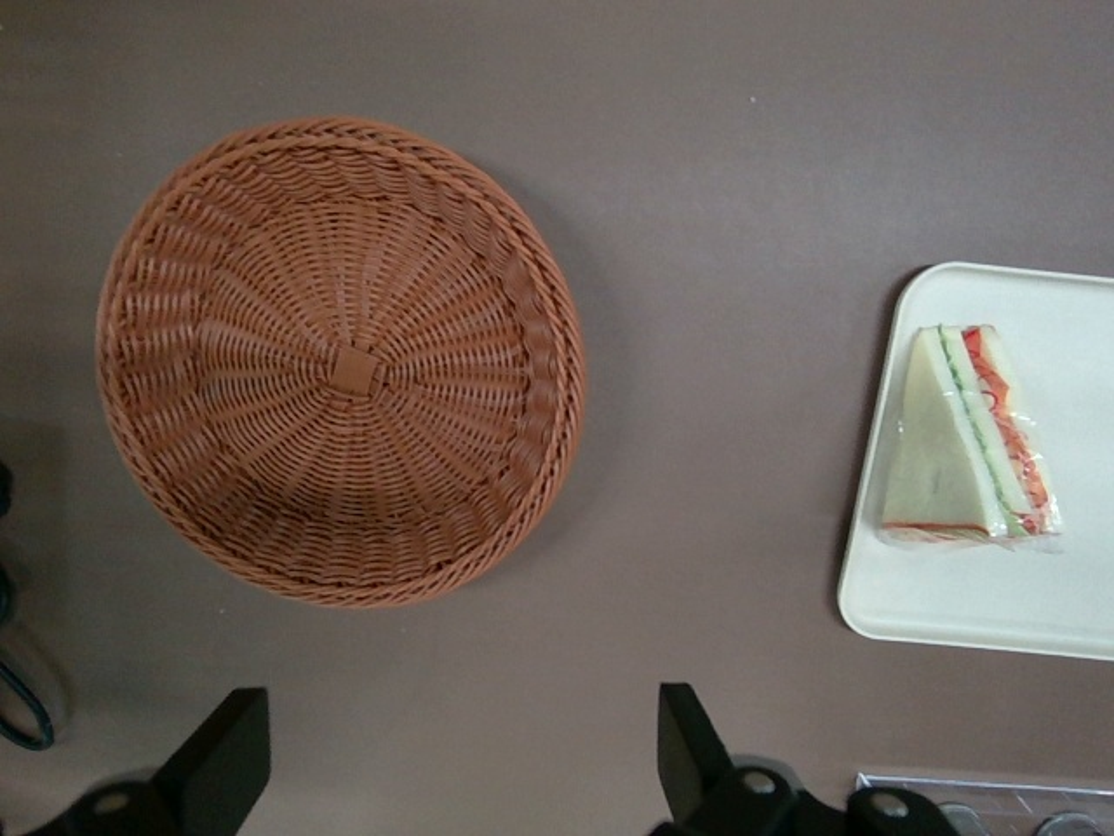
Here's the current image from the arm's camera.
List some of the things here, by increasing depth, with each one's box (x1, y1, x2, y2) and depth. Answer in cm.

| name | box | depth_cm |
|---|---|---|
| wrapped sandwich | [882, 326, 1060, 543] | 38.4 |
| brown wicker basket | [97, 118, 585, 606] | 44.1 |
| white rectangular tray | [839, 263, 1114, 660] | 44.5 |

